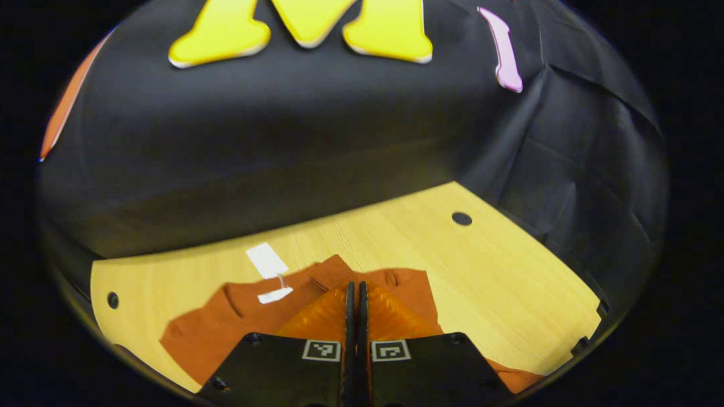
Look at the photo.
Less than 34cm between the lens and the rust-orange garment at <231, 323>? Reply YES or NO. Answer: YES.
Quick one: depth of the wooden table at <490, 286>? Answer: Approximately 30.2cm.
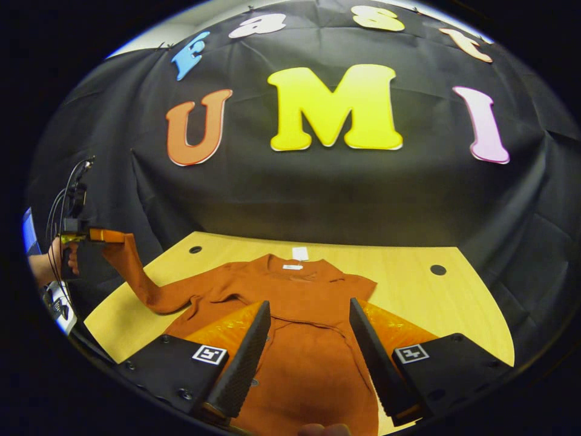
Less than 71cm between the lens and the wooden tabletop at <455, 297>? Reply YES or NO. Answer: YES.
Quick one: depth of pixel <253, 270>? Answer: Approximately 52.2cm.
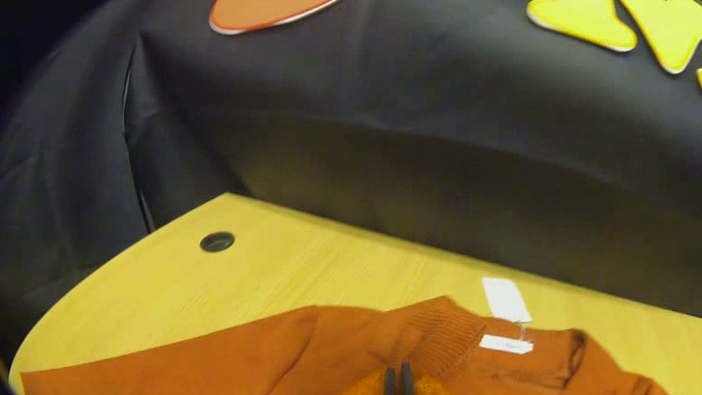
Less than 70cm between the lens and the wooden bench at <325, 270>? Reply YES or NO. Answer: YES.
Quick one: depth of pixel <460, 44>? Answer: Approximately 24.4cm.
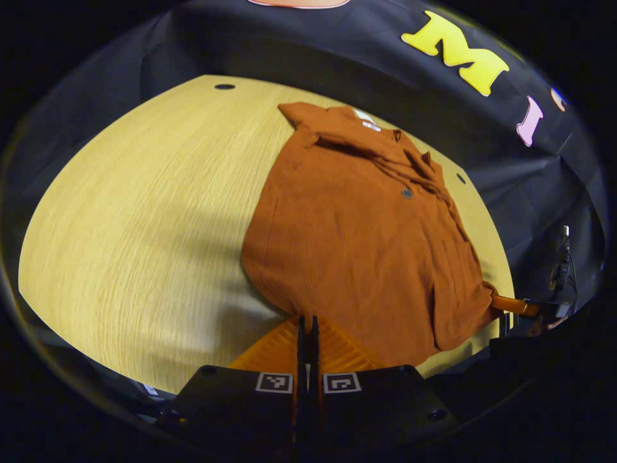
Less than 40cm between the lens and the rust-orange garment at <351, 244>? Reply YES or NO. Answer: YES.
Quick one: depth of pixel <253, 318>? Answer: Approximately 16.8cm.
